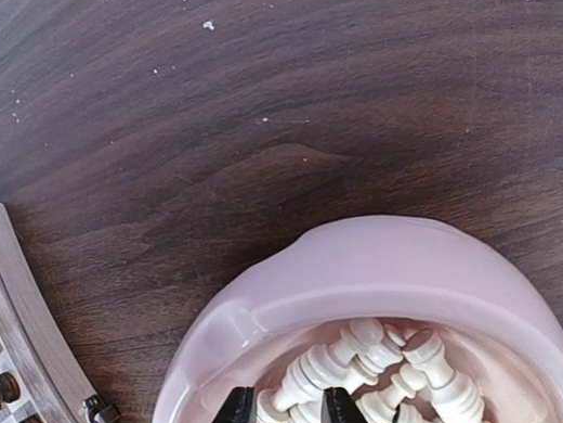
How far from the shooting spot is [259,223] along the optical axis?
0.462 feet

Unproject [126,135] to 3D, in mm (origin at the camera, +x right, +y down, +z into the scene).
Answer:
(-72, -35, 158)

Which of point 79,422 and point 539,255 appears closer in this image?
point 539,255

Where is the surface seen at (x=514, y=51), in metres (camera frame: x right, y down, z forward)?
(0.093, -0.063, 0.116)

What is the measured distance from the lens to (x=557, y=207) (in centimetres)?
11.2

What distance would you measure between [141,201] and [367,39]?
0.384ft

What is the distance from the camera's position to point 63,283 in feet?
0.549

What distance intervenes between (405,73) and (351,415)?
0.117 meters

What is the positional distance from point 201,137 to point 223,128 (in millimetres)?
10

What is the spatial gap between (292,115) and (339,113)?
0.059 feet

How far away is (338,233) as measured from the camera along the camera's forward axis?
113 mm

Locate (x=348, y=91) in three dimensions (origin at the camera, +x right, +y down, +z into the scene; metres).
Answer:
(0.025, -0.046, 0.134)

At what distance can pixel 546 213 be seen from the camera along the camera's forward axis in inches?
4.46

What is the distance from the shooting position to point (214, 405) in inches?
4.07

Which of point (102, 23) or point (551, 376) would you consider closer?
point (551, 376)

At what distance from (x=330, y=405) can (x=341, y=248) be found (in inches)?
1.66

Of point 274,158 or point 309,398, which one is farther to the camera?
point 274,158

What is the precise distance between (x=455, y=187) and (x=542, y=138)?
0.042 metres

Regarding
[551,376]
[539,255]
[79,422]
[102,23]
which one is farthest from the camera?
[102,23]

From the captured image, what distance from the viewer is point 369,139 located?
0.131 metres

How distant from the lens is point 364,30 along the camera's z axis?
13.2 centimetres

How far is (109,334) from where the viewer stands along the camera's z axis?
0.159 m

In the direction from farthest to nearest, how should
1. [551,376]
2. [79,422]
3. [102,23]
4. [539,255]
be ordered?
[102,23] > [79,422] > [539,255] > [551,376]
